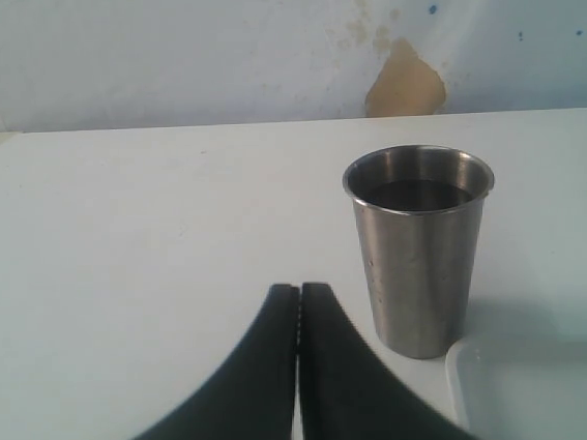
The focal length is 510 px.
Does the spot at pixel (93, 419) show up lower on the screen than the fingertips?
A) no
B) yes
B)
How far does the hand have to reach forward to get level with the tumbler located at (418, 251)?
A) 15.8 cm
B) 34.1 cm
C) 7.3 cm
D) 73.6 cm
A)
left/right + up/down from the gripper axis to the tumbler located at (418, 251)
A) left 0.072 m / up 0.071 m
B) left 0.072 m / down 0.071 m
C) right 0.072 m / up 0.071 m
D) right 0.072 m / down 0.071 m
D)
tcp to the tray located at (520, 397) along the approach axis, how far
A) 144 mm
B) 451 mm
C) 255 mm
A)
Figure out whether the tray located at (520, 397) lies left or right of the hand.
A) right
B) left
A)
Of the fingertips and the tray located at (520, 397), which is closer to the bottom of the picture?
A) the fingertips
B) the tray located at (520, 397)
B)
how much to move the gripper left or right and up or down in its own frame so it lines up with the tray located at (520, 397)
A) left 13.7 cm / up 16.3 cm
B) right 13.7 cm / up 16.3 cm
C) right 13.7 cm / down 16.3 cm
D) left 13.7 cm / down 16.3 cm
C)
